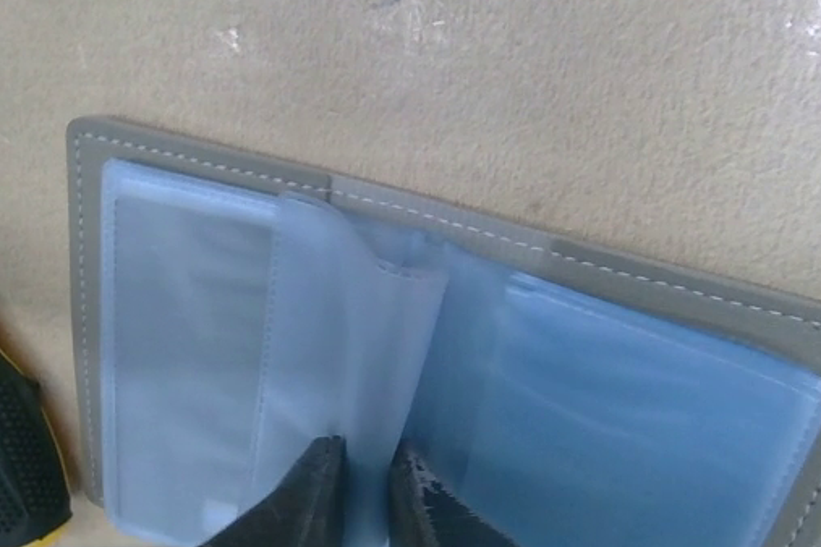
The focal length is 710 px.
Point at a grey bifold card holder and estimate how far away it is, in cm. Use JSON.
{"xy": [642, 402], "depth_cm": 12.5}
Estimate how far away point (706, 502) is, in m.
0.128
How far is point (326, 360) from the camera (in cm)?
14.5
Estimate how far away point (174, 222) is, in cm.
14.9
